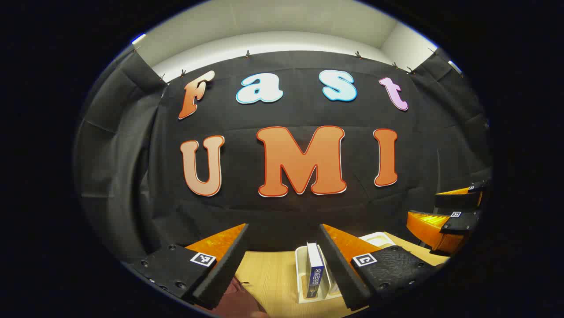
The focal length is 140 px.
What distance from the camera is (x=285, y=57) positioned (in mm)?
596

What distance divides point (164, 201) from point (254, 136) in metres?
0.701

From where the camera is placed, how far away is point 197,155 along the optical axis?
0.597m

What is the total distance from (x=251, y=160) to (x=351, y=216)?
559 mm

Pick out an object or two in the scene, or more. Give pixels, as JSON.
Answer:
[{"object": "white bookshelf", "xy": [304, 276]}, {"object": "wooden worktop", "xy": [273, 274]}, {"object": "dark red schoolbag", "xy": [235, 300]}]

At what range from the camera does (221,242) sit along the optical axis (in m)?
0.093

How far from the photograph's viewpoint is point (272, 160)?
0.571 meters

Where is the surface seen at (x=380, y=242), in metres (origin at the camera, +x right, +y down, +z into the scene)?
(0.395, 0.357, 0.362)

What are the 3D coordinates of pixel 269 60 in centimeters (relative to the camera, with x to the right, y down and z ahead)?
(-6.1, -65.6, 59.7)

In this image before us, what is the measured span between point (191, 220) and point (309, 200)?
63.4cm

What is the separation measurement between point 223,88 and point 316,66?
52.1 cm

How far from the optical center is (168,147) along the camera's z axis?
615mm

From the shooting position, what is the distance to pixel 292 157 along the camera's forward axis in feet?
1.869

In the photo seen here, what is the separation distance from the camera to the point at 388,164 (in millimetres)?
504

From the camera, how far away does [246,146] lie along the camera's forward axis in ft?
1.907
